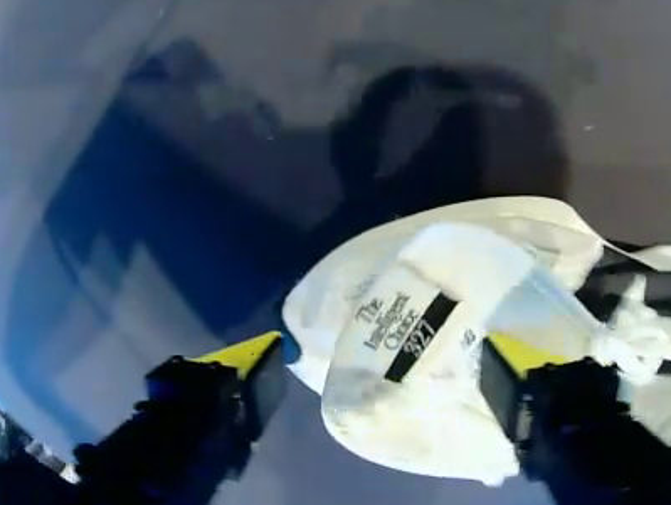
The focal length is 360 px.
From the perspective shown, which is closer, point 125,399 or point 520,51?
point 520,51

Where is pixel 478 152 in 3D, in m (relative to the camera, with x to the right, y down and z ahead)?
(0.068, -0.047, 0.155)

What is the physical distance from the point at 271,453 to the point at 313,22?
28.3 centimetres

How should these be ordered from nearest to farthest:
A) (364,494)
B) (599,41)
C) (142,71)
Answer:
(599,41), (142,71), (364,494)

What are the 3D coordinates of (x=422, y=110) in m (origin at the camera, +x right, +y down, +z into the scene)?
(0.040, -0.066, 0.153)

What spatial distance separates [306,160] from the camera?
16.9 centimetres

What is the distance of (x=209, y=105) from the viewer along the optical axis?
167 millimetres

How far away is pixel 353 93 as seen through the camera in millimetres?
155

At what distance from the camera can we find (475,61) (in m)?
0.141

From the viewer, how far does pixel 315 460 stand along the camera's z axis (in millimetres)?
236

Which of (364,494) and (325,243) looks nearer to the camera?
(325,243)

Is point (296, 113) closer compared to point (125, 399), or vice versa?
point (296, 113)

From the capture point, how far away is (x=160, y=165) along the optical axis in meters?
0.182

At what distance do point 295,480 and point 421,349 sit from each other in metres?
0.219

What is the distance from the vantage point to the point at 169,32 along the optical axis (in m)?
0.157

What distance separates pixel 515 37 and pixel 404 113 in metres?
0.070

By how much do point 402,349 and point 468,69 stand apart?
0.419 feet

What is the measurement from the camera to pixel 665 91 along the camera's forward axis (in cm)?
12.2

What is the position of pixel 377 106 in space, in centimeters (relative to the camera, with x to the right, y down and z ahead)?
(1.9, -6.8, 15.5)

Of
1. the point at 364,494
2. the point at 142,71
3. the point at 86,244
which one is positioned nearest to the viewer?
the point at 142,71

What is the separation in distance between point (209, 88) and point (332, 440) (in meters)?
0.231

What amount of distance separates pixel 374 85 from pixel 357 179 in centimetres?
4.6

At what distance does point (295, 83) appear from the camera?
15.7 cm
